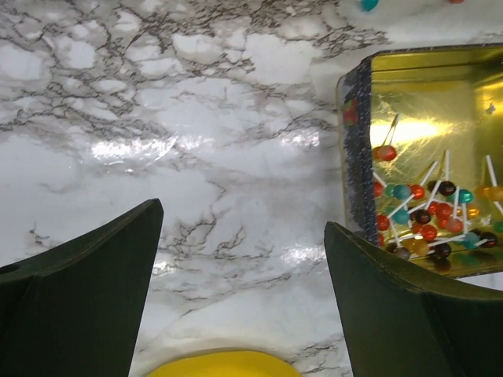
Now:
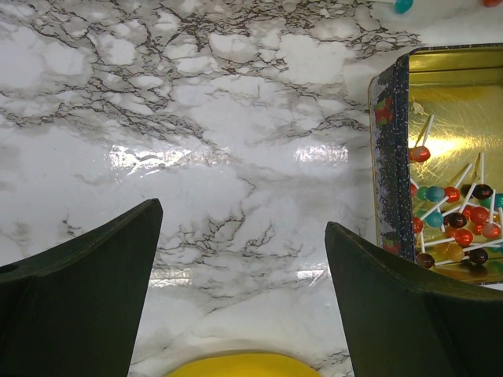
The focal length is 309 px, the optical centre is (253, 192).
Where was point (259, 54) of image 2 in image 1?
[225, 55]
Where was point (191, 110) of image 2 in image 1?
[157, 114]
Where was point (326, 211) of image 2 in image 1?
[297, 212]
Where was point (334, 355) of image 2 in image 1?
[307, 349]
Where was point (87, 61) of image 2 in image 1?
[45, 65]
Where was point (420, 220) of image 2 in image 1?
[387, 218]
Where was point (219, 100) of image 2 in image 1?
[185, 103]
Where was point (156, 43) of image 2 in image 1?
[117, 45]
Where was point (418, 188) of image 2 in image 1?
[386, 186]
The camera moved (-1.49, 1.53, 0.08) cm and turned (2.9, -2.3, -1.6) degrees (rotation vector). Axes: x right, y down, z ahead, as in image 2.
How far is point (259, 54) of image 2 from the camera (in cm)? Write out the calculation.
In image 1: (225, 55)
Lens distortion: small
With the camera's turn undone = (225, 55) rotated by (-2.9, 2.3, 1.6) degrees = (241, 73)
Shift in y = 73 - 54 = 19 px
Pixels from centre = 73 - 192 = -119 px
Depth = (focal length * move down - pixels from centre * move ahead) / shift = (309 * 1.53 - (-119) * 0.08) / 19 = (472.77 - (-9.52)) / 19 = 482.29 / 19 = 25.4 cm
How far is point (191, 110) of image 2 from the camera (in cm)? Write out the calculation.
In image 1: (157, 114)
Lens distortion: small
With the camera's turn undone = (157, 114) rotated by (-2.9, 2.3, 1.6) degrees = (173, 129)
Shift in y = 129 - 110 = 19 px
Pixels from centre = 129 - 192 = -63 px
Depth = (focal length * move down - pixels from centre * move ahead) / shift = (309 * 1.53 - (-63) * 0.08) / 19 = (472.77 - (-5.04)) / 19 = 477.81 / 19 = 25.1 cm
